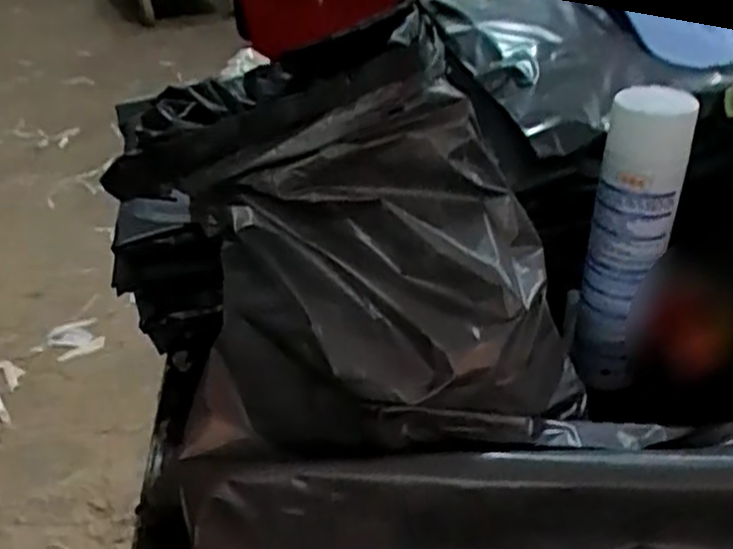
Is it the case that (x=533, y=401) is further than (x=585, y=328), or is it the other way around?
(x=585, y=328)

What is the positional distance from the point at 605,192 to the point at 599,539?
0.925ft

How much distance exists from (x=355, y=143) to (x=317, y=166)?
2.8 centimetres

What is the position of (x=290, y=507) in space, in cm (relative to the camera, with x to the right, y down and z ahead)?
(-4.8, 14.6, 46.6)

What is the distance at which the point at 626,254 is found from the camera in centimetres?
62.6

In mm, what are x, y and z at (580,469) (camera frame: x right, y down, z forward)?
(131, 120, 456)

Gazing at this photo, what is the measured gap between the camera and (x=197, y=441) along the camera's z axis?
0.486 metres

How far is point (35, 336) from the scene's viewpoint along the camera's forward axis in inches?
78.09

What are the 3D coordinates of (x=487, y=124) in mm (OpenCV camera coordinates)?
(118, -147, 725)

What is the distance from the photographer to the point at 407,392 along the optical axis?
0.471 meters

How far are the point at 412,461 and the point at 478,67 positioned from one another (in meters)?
0.464

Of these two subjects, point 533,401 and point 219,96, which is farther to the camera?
point 219,96

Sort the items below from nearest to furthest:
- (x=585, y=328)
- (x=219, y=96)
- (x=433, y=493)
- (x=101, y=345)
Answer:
(x=433, y=493)
(x=219, y=96)
(x=585, y=328)
(x=101, y=345)

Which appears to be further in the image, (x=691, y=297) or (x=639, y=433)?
(x=691, y=297)

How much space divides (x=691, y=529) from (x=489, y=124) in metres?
0.405

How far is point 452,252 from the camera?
0.480 m

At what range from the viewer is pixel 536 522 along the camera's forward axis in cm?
47.1

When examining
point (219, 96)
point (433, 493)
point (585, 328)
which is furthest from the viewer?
point (585, 328)

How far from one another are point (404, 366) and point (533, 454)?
9.7 centimetres

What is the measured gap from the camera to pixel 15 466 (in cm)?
167.0

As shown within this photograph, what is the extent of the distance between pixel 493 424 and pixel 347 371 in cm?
10.4

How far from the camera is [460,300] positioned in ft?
1.591

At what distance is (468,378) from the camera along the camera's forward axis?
47.4 centimetres
